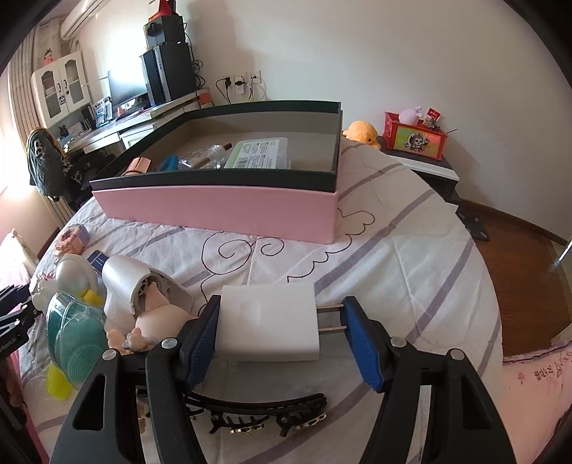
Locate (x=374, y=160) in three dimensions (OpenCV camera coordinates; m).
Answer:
(0.118, -0.108, 0.249)

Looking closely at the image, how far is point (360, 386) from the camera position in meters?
0.093

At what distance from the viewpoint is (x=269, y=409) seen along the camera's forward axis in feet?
0.262

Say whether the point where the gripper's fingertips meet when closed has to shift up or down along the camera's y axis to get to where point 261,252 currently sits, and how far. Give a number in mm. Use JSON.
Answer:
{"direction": "up", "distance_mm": 31}

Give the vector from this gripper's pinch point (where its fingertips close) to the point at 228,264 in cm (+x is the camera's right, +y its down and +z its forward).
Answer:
(-4.0, -2.2, 2.9)

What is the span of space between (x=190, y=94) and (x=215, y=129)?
1.037m

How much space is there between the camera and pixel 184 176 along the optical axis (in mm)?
151

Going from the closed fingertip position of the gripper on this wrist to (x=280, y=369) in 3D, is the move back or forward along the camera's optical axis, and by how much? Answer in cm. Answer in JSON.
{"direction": "back", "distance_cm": 2.4}

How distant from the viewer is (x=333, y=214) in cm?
14.3

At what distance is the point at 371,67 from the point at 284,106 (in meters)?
1.043

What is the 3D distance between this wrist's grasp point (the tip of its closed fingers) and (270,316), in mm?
32

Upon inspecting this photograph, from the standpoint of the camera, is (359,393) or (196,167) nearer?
(359,393)

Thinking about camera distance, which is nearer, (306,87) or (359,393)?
(359,393)

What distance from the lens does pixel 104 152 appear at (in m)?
1.244

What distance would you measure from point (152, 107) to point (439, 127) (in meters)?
1.675

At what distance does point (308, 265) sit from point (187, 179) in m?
0.111

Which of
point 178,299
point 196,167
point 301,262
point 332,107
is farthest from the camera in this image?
point 332,107

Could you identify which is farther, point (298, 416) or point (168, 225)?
point (168, 225)

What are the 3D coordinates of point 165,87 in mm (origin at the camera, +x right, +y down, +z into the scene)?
(-638, -861, 849)

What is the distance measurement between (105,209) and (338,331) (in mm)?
288

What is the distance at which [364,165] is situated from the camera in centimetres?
24.0

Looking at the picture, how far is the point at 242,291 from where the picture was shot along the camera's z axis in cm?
10.8

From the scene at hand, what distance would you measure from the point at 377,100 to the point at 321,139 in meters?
1.061

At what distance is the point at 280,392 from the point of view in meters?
0.096

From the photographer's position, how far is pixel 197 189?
0.508 feet

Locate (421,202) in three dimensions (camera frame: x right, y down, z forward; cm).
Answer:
(14.0, -4.3, 18.7)

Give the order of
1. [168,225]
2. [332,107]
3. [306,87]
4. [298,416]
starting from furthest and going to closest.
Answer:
[306,87]
[332,107]
[168,225]
[298,416]
